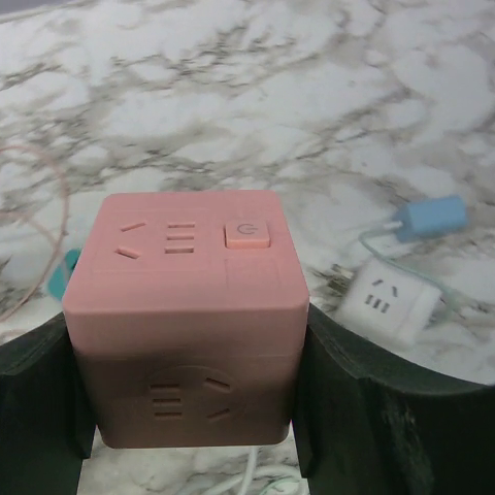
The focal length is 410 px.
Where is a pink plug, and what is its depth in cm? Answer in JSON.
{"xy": [185, 301], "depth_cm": 9.2}
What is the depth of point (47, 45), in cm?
45.7
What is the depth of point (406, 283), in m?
0.299
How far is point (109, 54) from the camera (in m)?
0.443
